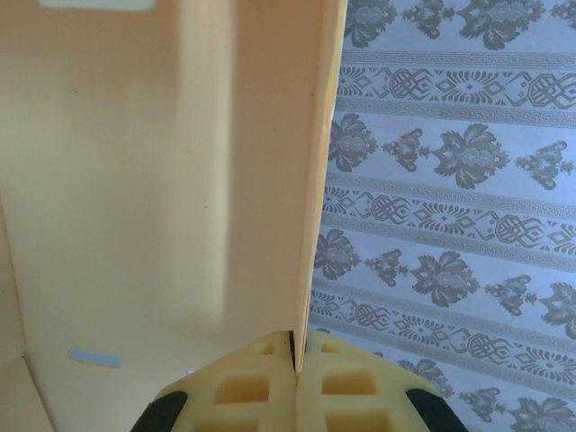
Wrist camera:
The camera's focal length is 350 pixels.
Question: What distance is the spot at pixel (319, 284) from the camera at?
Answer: Maybe 0.471 metres.

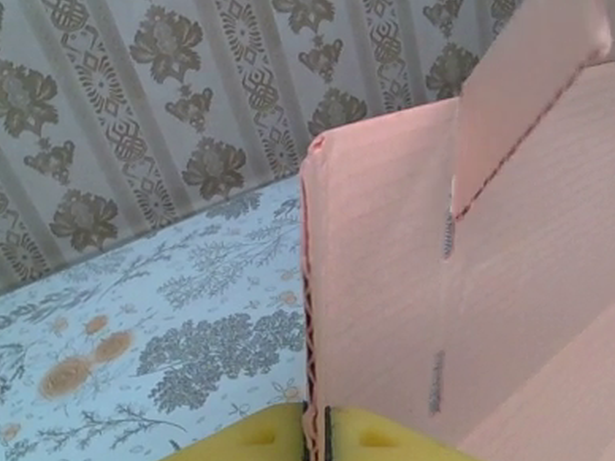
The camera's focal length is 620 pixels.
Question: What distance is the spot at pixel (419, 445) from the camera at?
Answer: Maybe 0.078 metres.

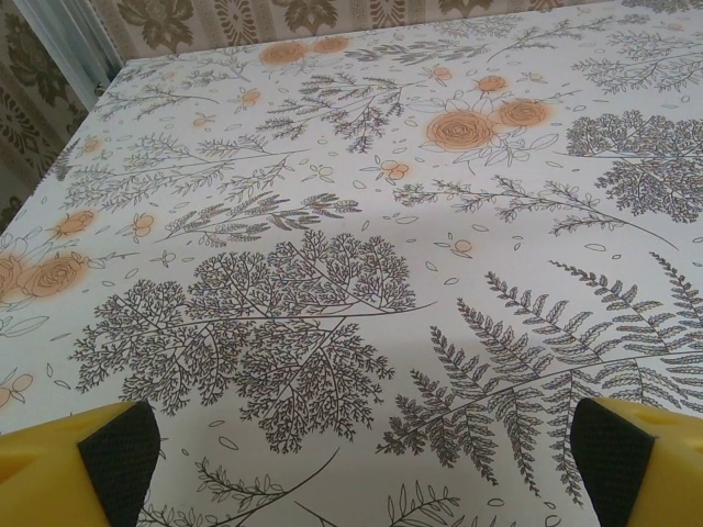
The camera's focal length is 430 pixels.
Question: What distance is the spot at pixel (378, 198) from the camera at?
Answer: Maybe 0.231 metres.

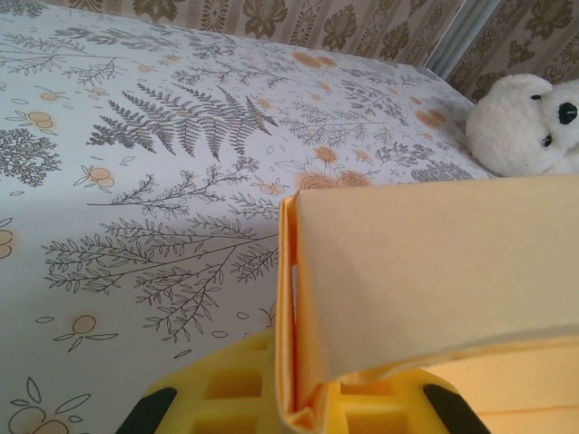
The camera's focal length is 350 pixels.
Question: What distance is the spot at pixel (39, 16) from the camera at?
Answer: Maybe 0.299 metres.

